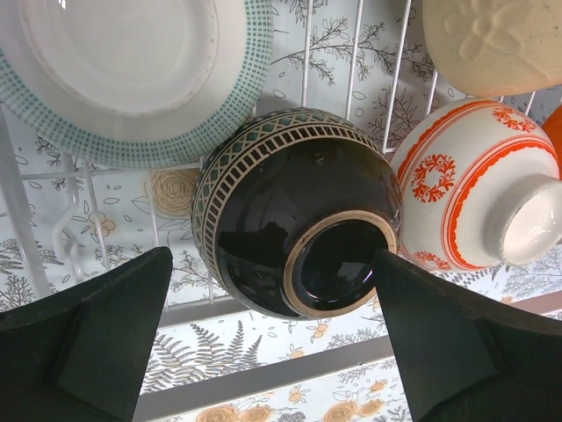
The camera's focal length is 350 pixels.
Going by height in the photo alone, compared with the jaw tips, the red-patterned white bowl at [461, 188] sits higher.
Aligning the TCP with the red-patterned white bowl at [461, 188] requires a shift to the right.
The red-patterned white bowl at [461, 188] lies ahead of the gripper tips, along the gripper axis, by 4.1cm.
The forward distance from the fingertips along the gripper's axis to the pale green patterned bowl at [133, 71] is 0.9cm.
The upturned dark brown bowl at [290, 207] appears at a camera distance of 13.2cm.
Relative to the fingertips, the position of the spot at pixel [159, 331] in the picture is lower.
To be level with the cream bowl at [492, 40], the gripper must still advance 7.7cm.
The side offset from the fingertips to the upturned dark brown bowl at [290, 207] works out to 0.7cm right.
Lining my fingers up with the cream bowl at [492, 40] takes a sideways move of 9.9cm right.
